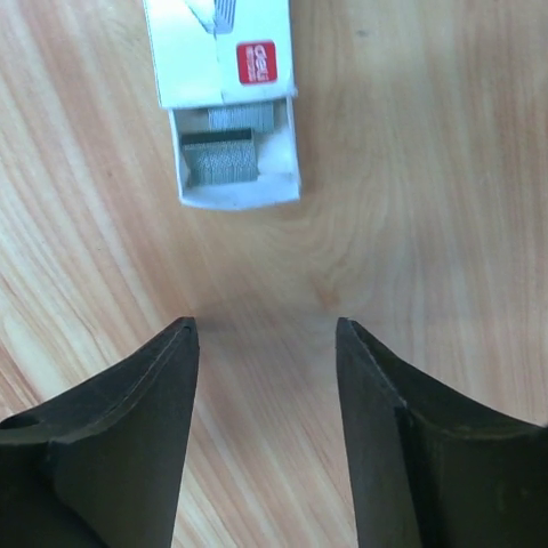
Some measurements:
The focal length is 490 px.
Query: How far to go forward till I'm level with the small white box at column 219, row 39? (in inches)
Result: 0.9 inches
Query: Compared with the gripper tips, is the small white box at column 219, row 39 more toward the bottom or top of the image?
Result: top
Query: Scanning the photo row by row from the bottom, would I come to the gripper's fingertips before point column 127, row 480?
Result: no
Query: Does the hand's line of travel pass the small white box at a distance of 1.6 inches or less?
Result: no
